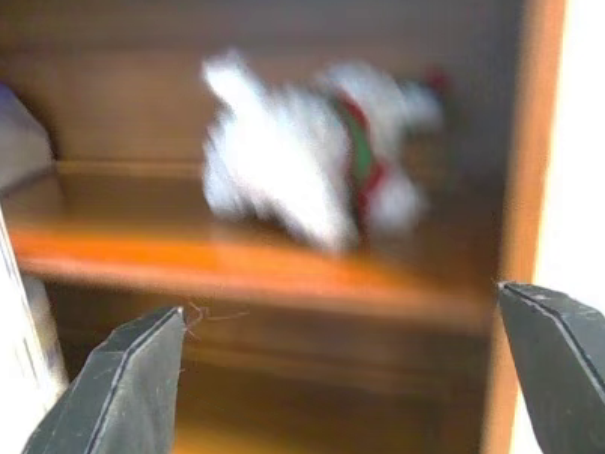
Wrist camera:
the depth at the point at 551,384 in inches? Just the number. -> 3.5
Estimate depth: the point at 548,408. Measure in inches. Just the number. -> 3.5
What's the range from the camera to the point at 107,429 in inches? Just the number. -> 2.8
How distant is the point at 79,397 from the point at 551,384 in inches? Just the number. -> 2.7
